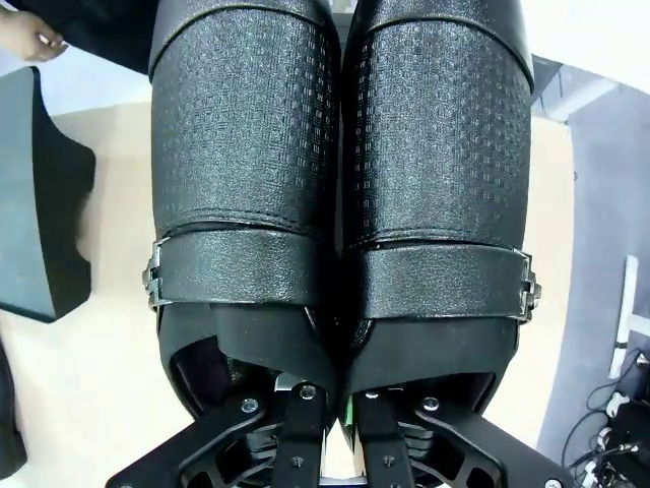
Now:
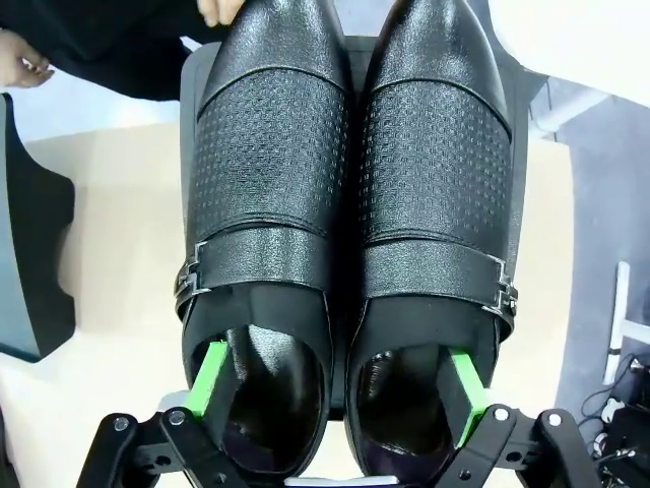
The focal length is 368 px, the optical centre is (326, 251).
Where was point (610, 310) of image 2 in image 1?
[618, 304]
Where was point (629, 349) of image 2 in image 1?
[635, 343]
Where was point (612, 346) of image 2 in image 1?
[619, 340]
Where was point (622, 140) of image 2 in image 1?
[631, 135]
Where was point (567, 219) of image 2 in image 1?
[568, 194]
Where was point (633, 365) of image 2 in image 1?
[639, 360]
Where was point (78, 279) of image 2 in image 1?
[96, 244]
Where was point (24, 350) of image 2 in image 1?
[40, 312]
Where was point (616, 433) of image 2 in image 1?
[620, 428]
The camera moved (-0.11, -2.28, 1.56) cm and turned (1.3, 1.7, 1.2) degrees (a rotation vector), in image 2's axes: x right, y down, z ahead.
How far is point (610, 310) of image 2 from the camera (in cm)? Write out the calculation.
Same point in image 1: (618, 304)
Lens distortion: too large to triangulate
Depth by eye ≈ 111.8 cm
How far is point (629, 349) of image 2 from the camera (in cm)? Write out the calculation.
Same point in image 1: (635, 343)
Lens distortion: too large to triangulate
Depth by eye ≈ 110.9 cm
